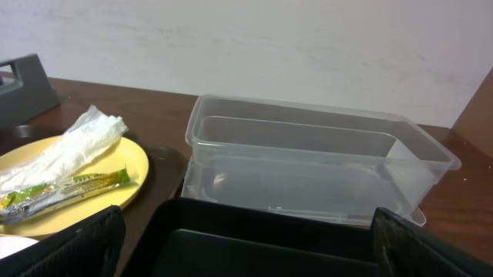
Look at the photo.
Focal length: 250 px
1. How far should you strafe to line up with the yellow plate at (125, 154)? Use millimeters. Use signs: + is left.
+174
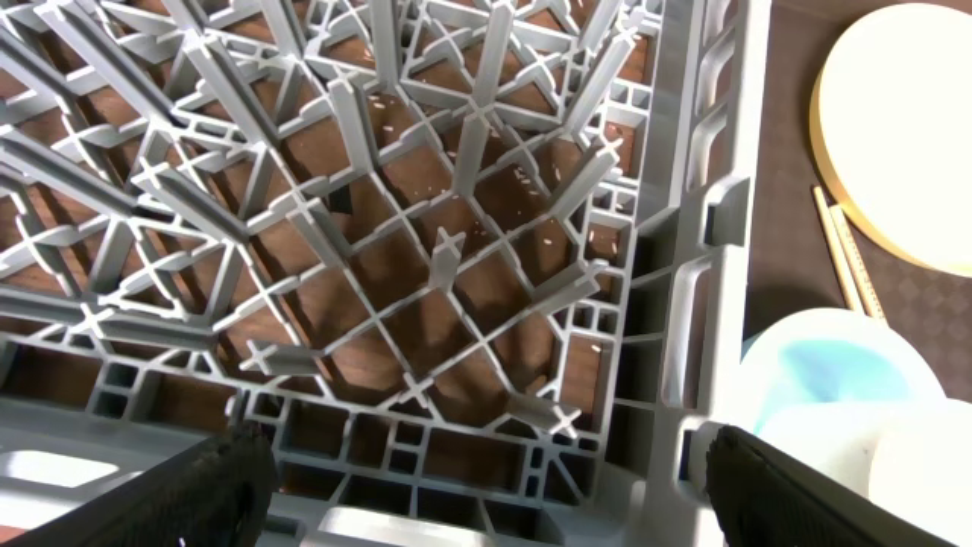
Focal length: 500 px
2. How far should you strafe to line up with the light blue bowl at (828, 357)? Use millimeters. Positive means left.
-170
